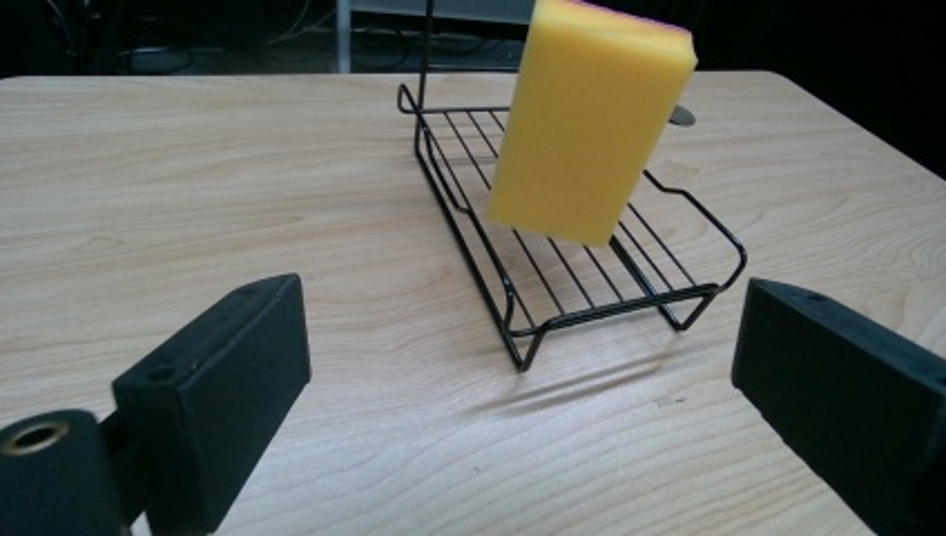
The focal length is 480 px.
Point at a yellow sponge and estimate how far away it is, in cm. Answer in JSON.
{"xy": [610, 61], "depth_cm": 19.9}
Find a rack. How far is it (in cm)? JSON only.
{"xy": [556, 284], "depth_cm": 29.5}
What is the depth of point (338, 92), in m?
0.40
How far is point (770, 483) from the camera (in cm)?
23.0
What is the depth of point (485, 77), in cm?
46.5
